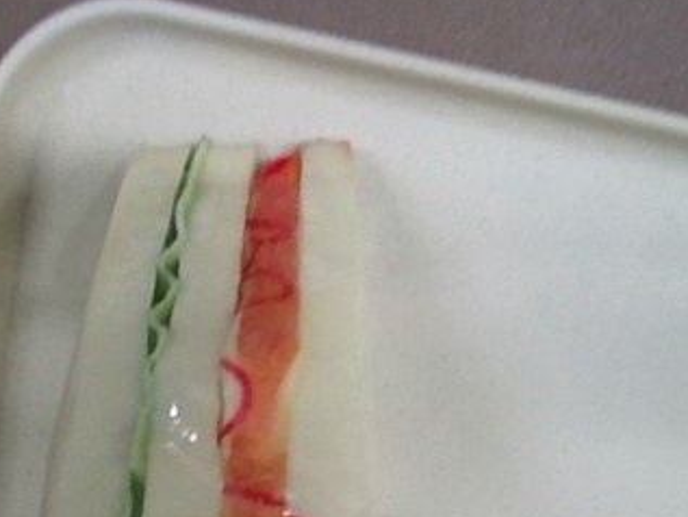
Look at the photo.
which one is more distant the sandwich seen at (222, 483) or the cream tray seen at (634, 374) Probably the cream tray.
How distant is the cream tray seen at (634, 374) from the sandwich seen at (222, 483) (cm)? ~11.1 cm
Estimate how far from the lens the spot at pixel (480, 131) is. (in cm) Approximately 19.3 cm.
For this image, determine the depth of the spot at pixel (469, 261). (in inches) About 7.7 in from the camera.
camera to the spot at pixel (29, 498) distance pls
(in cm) 19.5 cm from the camera.
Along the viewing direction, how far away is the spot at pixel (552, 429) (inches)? Somewhere near 8.0 in.
